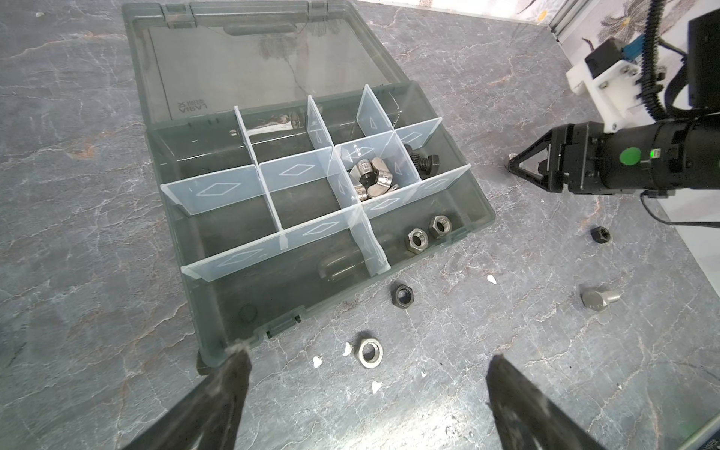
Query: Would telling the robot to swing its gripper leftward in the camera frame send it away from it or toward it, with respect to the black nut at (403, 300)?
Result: Away from it.
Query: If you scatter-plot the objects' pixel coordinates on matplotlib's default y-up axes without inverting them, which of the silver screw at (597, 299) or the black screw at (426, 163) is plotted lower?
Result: The black screw.
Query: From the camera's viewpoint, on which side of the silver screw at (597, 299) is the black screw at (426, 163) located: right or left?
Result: Left.
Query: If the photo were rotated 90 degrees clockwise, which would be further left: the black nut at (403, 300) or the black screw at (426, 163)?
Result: The black nut.
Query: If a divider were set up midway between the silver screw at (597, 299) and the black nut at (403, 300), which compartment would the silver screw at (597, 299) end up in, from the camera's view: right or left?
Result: Right.
